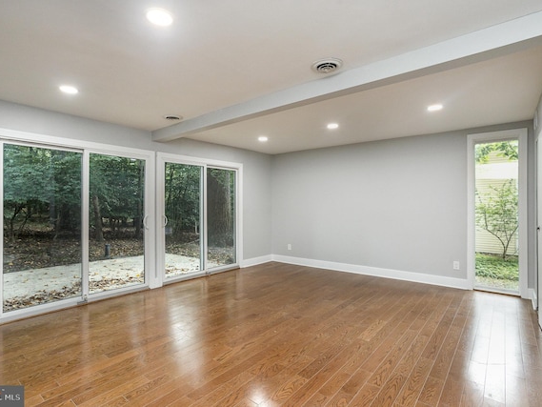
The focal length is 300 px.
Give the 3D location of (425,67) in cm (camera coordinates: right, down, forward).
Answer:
(111, -98, 219)

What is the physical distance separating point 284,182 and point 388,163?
2.26 meters

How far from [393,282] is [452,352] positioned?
2366mm

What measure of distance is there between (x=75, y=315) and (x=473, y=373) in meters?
4.03

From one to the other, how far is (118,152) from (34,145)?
97 centimetres

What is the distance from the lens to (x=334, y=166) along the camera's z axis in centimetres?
594

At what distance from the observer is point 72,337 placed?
2.85 meters

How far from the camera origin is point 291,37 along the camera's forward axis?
2.04 metres

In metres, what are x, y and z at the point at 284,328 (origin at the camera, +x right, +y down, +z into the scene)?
(0.14, 1.31, 3.12)

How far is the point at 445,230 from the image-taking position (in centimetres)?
477

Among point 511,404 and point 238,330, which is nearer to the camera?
point 511,404

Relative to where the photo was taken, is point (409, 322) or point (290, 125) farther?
point (290, 125)

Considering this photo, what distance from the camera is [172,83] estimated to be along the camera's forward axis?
280 cm

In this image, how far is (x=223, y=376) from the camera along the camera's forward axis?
2.22 meters

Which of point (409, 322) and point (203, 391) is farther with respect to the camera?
point (409, 322)

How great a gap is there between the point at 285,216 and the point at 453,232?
3.21 m

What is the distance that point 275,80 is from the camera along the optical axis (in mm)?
2756

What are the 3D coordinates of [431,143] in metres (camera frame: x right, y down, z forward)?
(2.59, -0.97, 4.91)

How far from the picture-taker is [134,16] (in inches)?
70.1

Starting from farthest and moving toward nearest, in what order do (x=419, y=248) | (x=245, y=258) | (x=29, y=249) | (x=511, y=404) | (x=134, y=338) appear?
(x=245, y=258), (x=419, y=248), (x=29, y=249), (x=134, y=338), (x=511, y=404)

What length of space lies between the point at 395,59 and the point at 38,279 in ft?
14.7

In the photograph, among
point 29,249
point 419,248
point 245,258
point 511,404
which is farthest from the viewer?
point 245,258

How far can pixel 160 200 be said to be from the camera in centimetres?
471
